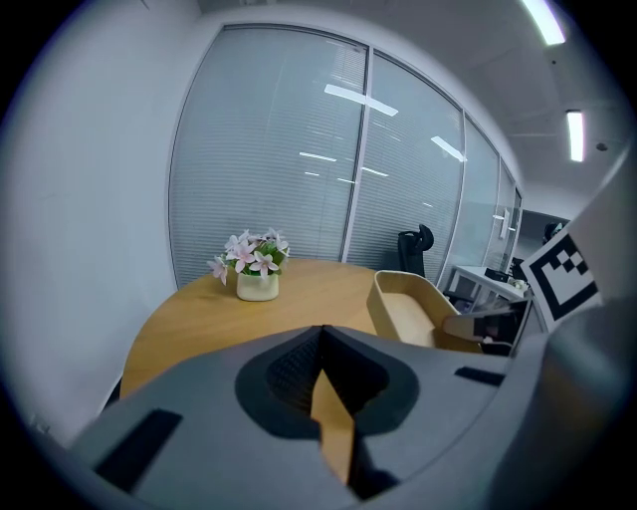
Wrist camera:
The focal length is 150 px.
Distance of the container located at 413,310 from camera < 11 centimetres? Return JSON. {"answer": false}
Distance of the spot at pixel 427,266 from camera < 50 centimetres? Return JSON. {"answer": false}
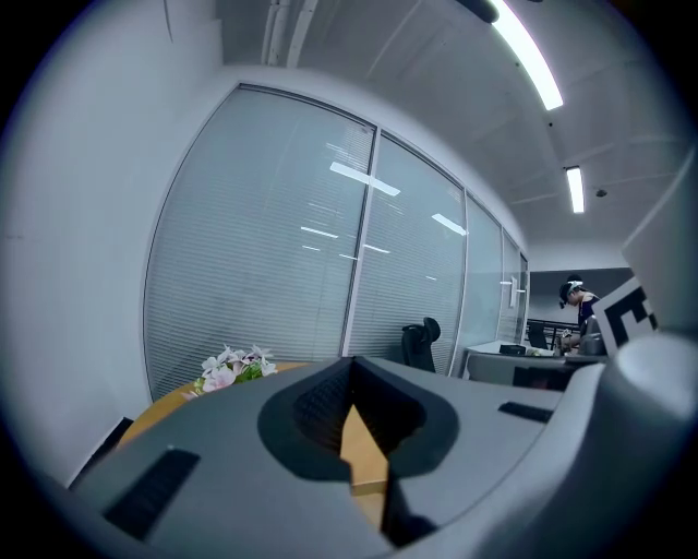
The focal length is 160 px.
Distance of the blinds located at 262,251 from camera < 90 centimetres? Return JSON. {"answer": true}
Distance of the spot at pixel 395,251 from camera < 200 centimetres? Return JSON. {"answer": true}
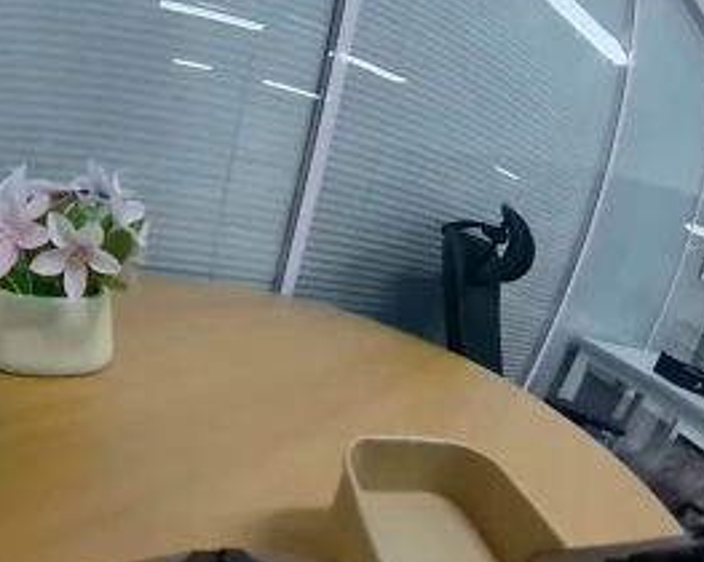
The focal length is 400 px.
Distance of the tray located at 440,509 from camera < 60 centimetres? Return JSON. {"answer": true}
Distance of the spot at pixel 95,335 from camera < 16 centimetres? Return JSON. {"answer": false}
